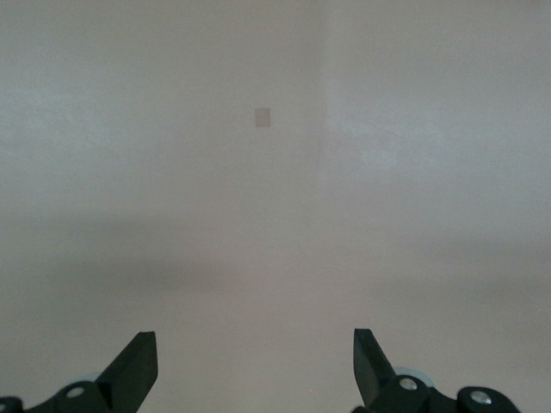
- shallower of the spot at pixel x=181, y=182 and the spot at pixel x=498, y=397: spot at pixel x=498, y=397
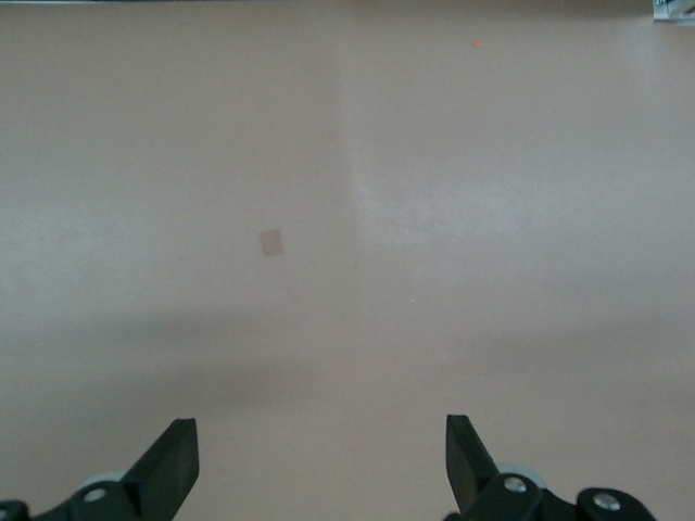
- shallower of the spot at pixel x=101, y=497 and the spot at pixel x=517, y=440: spot at pixel x=101, y=497
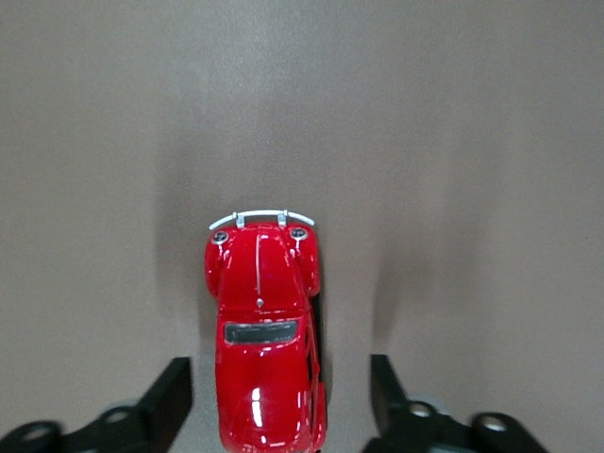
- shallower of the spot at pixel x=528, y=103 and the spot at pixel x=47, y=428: spot at pixel x=47, y=428
